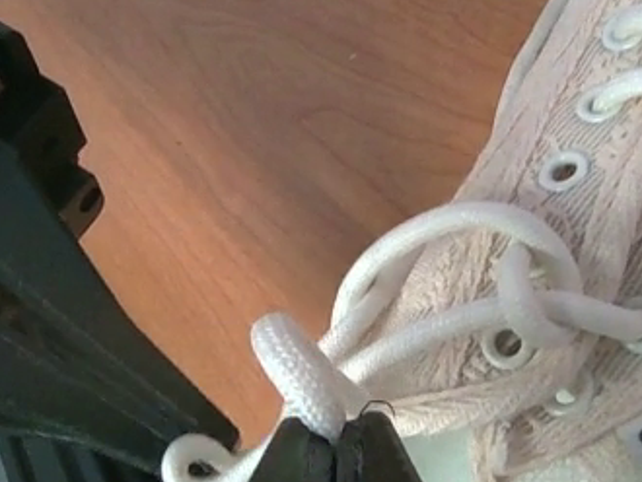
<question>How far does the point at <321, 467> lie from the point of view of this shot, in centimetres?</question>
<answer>It's 7.7 cm away.</answer>
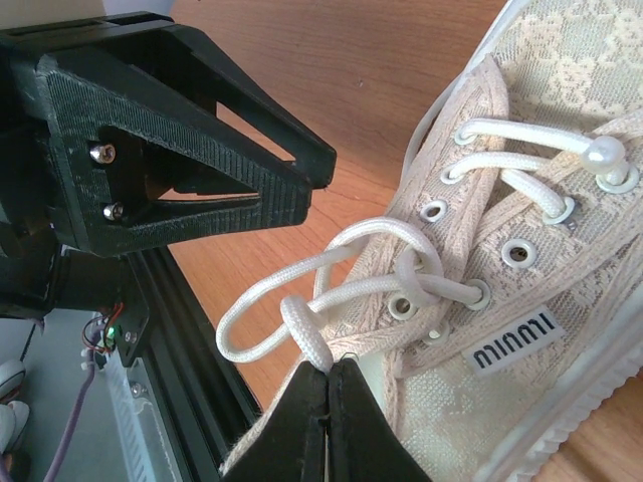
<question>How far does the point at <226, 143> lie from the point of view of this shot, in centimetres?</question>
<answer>It's 11.4 cm away.</answer>
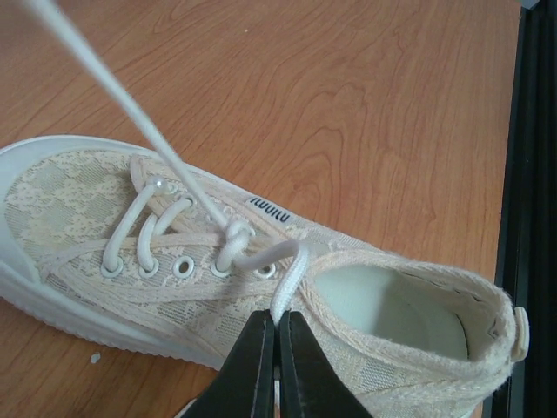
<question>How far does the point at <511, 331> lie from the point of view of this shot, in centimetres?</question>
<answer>It's 10.5 cm away.</answer>
